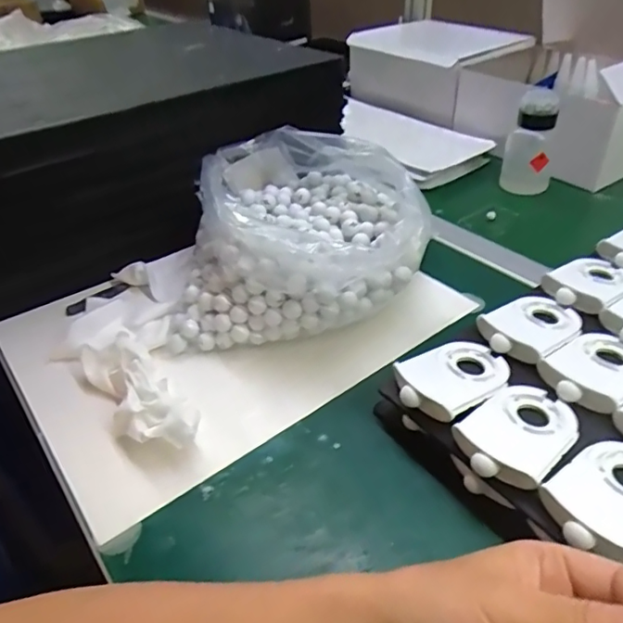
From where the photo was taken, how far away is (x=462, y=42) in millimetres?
1139

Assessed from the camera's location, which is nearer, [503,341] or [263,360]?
[503,341]

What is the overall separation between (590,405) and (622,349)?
0.075 meters

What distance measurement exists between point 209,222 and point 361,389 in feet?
0.689

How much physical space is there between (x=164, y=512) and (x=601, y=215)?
650 millimetres

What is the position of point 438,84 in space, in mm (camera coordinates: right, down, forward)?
(238, -423, 995)

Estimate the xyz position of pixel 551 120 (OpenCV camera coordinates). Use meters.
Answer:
(0.301, -0.239, 0.670)

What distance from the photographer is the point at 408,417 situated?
385 mm

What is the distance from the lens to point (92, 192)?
0.521m

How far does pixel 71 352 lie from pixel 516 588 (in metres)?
0.387

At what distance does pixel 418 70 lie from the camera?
0.981 metres

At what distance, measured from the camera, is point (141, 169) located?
53.0 cm

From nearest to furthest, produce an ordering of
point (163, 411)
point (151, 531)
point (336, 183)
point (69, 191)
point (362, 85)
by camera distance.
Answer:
point (151, 531), point (163, 411), point (69, 191), point (336, 183), point (362, 85)

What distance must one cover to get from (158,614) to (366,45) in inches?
38.88

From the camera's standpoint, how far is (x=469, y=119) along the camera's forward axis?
0.852 m

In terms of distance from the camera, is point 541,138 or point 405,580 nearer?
point 405,580

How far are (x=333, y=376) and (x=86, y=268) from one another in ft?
0.889

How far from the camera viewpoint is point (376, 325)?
0.477m

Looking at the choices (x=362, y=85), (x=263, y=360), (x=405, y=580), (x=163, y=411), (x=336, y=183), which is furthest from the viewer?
(x=362, y=85)

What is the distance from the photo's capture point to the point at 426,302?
0.499 metres

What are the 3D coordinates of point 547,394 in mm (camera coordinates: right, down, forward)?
(166, 58, 375)

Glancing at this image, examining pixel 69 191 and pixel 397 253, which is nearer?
pixel 397 253

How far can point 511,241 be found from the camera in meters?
0.759
